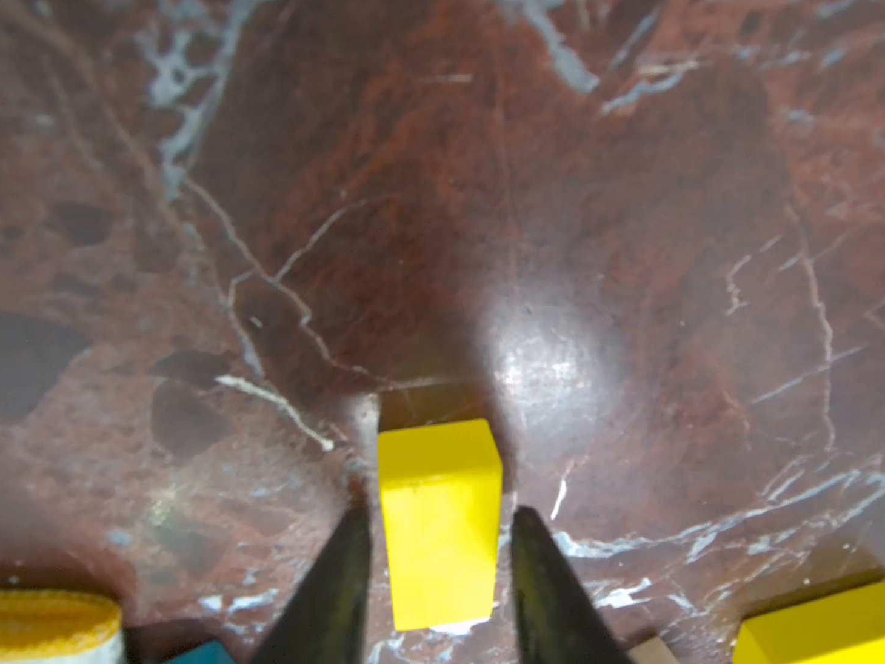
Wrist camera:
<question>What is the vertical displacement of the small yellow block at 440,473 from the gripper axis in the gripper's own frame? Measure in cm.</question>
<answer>2.4 cm up relative to the gripper axis.</answer>
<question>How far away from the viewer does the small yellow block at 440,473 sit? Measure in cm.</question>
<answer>I'd estimate 7.9 cm.</answer>
